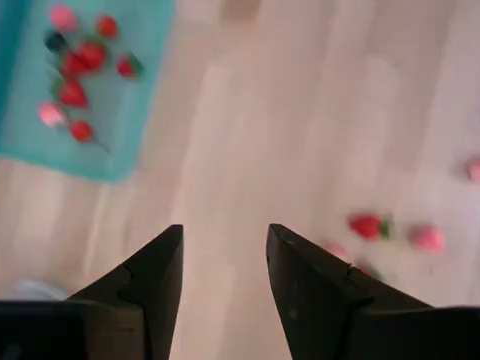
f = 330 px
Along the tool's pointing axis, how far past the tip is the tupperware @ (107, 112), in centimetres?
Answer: Around 31.1 cm to go.
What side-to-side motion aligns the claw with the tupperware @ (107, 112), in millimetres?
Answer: 124 mm to the left, roughly.
